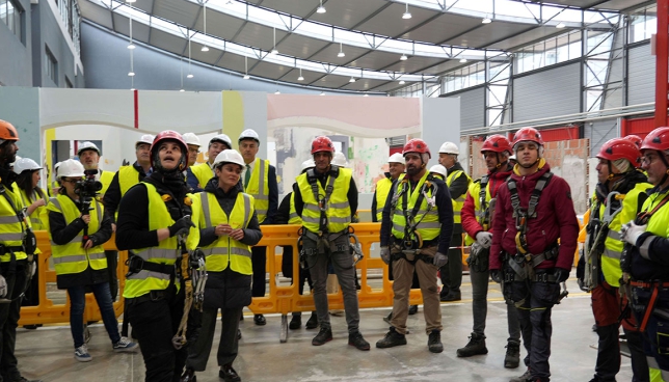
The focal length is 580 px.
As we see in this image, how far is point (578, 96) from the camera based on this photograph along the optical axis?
23.5m

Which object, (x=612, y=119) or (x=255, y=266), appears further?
(x=612, y=119)

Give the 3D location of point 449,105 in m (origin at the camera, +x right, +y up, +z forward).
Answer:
(2.37, 1.77, 12.17)

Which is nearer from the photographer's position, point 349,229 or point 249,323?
point 349,229

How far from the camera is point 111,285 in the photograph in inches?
260

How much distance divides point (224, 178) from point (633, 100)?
792 inches

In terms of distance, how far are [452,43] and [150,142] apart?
67.7 feet

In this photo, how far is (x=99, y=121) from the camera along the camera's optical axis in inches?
419

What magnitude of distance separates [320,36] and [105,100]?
15428 millimetres

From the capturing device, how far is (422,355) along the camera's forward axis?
5809 mm

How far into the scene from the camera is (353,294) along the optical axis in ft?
20.2

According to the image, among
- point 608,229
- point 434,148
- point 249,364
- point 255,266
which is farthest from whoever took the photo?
point 434,148

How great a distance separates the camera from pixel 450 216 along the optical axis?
231 inches

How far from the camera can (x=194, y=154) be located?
268 inches

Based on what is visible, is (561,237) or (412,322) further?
(412,322)

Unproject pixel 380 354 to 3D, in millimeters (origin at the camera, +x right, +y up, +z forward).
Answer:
(468, -1667, 5851)

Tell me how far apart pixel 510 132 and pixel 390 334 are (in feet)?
74.2

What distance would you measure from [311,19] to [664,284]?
67.3ft

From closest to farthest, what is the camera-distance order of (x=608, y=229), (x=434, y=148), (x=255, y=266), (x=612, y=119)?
(x=608, y=229)
(x=255, y=266)
(x=434, y=148)
(x=612, y=119)

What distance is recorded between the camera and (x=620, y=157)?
4.48 metres

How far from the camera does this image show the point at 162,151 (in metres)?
3.60

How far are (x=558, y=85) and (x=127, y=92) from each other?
19186mm

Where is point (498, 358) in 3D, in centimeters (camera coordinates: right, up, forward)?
(162, -167, 575)
